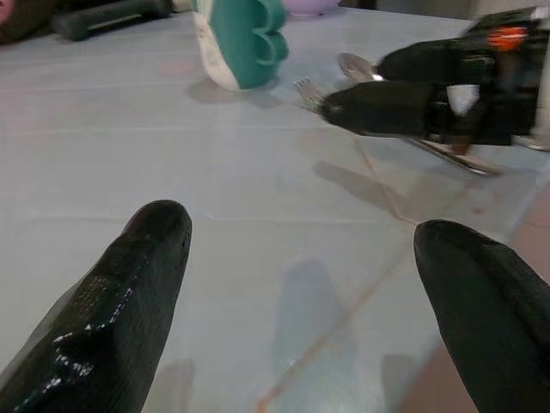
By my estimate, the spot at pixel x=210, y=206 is 20 cm from the camera.
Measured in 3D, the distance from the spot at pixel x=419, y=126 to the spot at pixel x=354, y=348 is 11 cm.
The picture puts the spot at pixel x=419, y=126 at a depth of 17 cm.
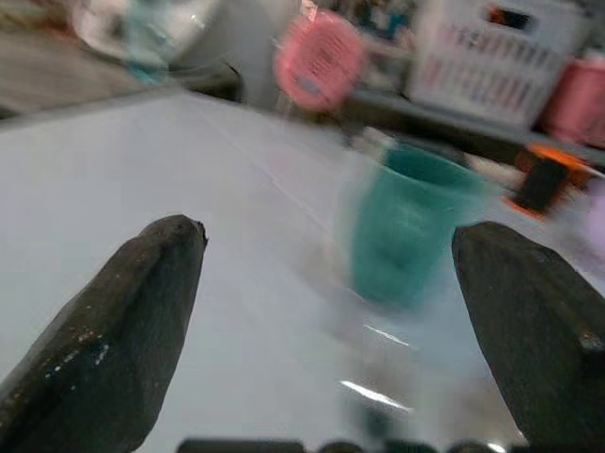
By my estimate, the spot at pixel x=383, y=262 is 23 cm from the camera.
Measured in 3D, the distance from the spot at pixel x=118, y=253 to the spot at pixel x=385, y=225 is 17 cm.
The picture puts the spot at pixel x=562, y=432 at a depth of 6 cm.
